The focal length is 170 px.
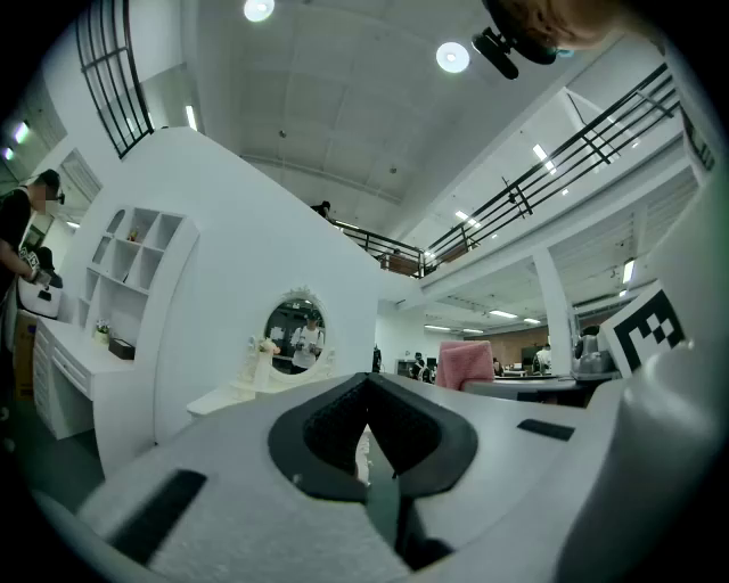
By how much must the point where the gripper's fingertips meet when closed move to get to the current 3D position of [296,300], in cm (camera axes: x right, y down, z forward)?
(-52.8, 3.9, 115.7)

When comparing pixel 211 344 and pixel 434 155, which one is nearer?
pixel 211 344

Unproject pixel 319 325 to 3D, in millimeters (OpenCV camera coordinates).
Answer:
(-348, 288, 1290)

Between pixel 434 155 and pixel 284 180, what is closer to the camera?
pixel 434 155

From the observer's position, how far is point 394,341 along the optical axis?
433.7cm

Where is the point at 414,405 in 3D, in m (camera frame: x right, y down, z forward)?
(0.023, 0.054, 0.068)

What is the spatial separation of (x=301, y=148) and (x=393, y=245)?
3773mm

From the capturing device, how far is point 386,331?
4301 millimetres

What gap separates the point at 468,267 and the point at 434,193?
2.304 meters

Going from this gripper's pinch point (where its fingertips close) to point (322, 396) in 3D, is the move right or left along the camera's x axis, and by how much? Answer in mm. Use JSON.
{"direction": "left", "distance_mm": 28}

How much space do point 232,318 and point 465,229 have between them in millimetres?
3928

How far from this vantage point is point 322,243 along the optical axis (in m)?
1.487

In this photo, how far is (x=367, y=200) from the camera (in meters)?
5.328

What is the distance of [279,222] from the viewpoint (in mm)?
1384

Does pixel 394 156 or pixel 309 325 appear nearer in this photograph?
pixel 309 325

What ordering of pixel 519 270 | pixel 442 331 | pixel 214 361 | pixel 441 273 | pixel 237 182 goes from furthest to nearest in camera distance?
pixel 442 331 → pixel 441 273 → pixel 519 270 → pixel 237 182 → pixel 214 361

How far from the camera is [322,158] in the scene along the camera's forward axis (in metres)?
4.149

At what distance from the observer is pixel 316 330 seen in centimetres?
127.3

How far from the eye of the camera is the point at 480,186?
11.378ft

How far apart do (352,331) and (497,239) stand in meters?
2.445

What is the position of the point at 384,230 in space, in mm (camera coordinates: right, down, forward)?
(736, -2108, 6053)

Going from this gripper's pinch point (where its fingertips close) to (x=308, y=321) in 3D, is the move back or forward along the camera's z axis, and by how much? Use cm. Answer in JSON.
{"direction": "forward", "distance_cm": 116.5}

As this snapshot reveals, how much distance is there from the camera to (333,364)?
3.905 feet

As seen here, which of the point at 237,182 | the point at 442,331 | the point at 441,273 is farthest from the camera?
the point at 442,331

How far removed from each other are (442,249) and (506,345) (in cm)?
543.2

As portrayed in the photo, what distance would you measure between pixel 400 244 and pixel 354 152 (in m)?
2.803

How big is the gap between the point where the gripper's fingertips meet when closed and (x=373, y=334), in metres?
1.338
